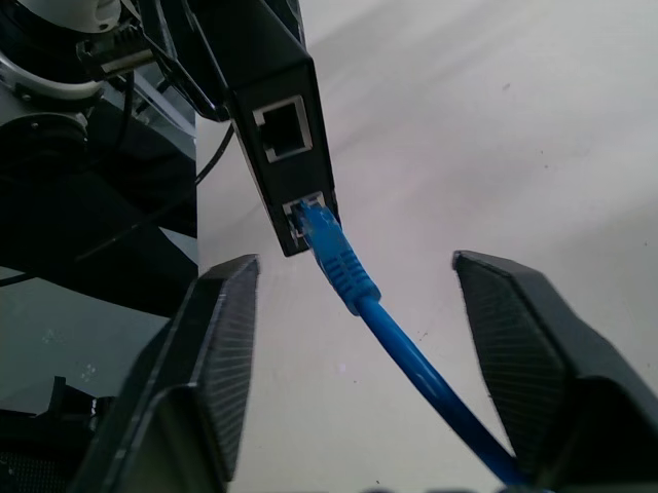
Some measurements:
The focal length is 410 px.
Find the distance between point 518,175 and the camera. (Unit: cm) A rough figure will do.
About 19 centimetres
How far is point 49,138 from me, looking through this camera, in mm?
About 256 millimetres
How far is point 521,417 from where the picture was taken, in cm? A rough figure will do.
About 7 centimetres
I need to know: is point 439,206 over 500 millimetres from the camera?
No
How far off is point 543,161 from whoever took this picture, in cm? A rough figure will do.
About 19 centimetres
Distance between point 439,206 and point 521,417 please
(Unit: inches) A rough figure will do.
About 6 inches
